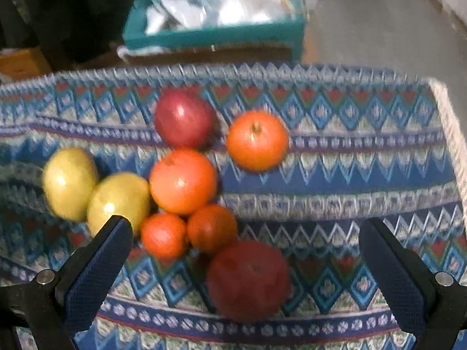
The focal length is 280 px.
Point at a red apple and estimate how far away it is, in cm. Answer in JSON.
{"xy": [184, 119], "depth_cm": 26.6}
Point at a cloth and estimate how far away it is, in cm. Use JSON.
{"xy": [377, 145], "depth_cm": 30.4}
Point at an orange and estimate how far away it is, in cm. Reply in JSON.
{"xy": [211, 225], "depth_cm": 23.2}
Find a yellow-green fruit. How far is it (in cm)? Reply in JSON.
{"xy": [70, 177], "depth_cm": 23.3}
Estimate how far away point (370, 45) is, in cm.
97.9
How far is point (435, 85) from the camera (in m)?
0.32
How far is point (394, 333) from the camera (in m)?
0.19
